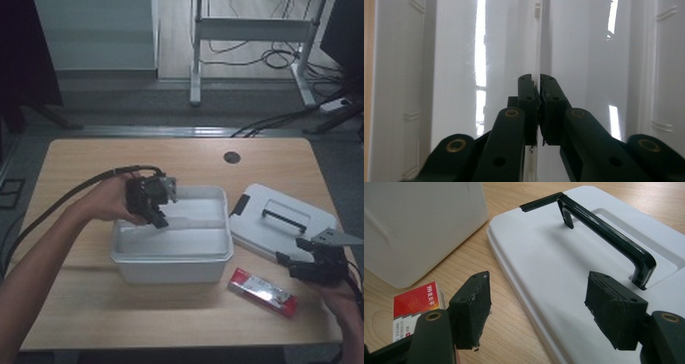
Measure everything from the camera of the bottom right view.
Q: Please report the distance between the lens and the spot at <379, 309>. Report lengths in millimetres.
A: Approximately 176 millimetres.
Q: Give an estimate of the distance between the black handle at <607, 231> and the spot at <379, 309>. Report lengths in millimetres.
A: The distance is about 236 millimetres.
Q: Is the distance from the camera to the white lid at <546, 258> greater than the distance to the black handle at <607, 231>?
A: Yes
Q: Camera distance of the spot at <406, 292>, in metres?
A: Roughly 0.156 metres.
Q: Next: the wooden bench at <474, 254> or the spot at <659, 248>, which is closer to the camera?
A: The spot at <659, 248> is closest.
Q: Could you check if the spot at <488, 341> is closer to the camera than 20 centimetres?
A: Yes
